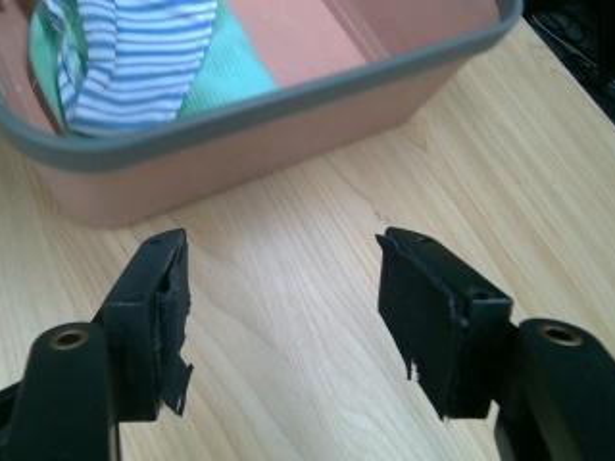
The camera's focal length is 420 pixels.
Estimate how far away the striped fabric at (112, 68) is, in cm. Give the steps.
Physical size ≈ 7.7 cm
Endpoints: (58, 68), (198, 68)
Size in pixels = 198 - 58 = 140 px
Depth = focal length × physical size / size in pixels = 420 × 7.7 / 140 = 23.1 cm
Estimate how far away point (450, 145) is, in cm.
29.6
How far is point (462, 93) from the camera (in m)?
0.320
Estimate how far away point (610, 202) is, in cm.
30.7
